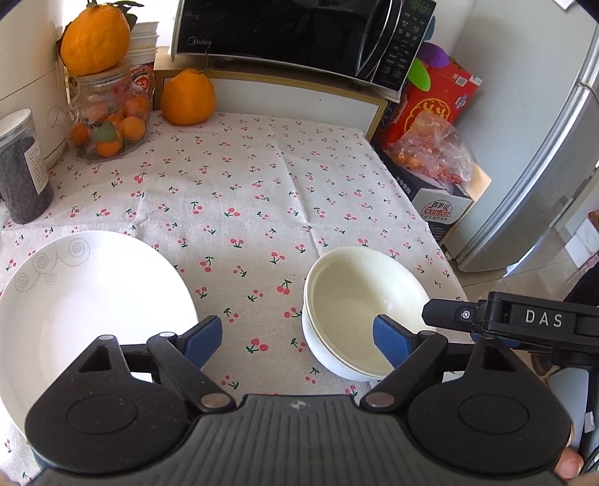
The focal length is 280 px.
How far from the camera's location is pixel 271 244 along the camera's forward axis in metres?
0.282

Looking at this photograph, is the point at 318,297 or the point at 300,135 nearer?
the point at 318,297

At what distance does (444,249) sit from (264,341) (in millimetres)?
854

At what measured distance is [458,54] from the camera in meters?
0.629

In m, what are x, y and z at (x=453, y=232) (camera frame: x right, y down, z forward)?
(0.511, -0.070, 0.806)

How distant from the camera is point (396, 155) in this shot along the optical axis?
678 millimetres

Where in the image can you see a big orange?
[95,39]

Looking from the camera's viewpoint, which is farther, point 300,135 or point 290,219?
point 300,135

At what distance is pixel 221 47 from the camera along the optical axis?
1.111 feet

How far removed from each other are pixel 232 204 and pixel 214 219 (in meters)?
0.030

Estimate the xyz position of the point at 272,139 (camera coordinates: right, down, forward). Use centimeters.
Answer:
(-3.9, -18.5, 42.2)

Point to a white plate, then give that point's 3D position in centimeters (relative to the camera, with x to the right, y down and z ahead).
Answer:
[93, 310], at (-15.4, 4.3, 16.7)

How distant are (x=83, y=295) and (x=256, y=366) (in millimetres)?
149

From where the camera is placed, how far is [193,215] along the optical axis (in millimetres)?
278

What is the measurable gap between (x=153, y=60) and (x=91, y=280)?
14.59 inches

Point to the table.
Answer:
[261,194]

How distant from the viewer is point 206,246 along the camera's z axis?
25.7 centimetres

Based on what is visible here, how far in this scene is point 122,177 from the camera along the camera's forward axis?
278mm

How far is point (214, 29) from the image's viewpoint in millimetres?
310

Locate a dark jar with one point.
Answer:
(22, 168)

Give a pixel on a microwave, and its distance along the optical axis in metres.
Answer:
[299,33], 0.354 metres

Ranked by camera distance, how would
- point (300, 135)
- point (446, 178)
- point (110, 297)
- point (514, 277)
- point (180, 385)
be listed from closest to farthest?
point (180, 385)
point (110, 297)
point (300, 135)
point (446, 178)
point (514, 277)
